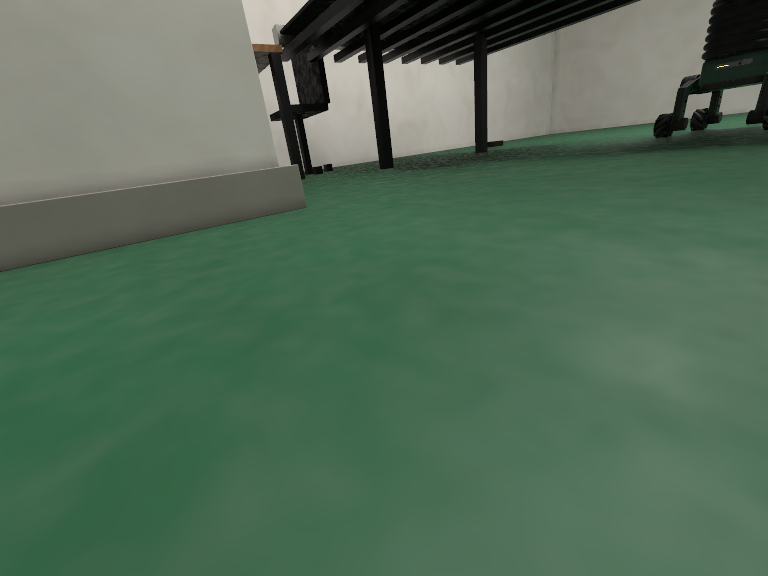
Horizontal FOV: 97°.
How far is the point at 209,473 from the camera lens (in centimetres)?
16.3

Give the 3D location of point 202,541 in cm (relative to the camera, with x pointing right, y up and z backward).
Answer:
(-7.2, -10.0, -13.4)

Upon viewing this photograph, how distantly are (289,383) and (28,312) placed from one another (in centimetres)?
42.8

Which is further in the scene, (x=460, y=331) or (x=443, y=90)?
(x=443, y=90)

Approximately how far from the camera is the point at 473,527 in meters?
0.13

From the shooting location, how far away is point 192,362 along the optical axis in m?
0.26

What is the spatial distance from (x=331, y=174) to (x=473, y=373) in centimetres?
245.6

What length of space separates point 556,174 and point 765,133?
3.730 ft

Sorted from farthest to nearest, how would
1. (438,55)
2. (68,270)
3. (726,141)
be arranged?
(438,55), (726,141), (68,270)

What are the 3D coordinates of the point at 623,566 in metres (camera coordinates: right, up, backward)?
(0.078, -0.091, -0.110)

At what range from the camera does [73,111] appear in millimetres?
698

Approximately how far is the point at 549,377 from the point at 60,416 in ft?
1.01

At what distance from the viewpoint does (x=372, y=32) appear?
1.98 meters

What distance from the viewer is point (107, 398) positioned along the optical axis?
230mm

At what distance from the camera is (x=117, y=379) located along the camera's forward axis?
9.89 inches

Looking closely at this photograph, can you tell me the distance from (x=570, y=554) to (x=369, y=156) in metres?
4.17

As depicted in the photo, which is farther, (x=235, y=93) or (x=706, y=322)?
(x=235, y=93)

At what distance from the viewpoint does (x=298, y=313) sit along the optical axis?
32.0 cm

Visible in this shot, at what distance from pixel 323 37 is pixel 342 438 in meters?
2.83

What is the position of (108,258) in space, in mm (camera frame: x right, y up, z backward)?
(-540, 58, -662)

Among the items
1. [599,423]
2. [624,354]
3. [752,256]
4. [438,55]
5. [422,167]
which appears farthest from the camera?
[438,55]

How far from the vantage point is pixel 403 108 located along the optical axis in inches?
159.39

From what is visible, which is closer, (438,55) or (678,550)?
(678,550)
